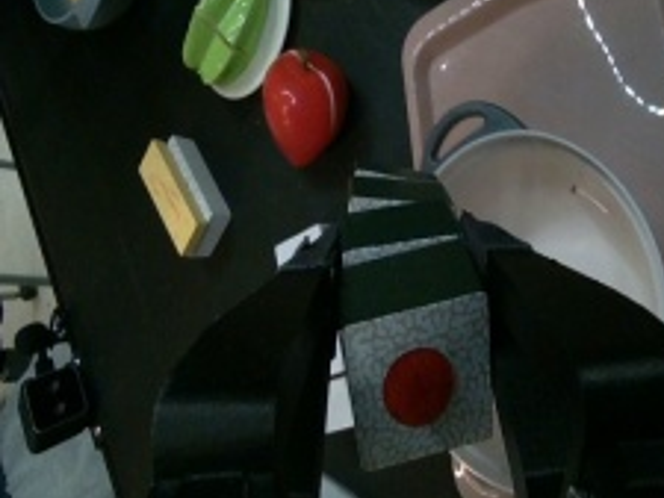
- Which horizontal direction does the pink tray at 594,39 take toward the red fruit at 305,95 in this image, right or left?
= left
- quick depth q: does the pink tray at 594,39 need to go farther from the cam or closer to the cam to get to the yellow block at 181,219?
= farther
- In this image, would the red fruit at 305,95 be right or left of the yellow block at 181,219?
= right
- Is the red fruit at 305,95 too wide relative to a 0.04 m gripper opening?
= Yes
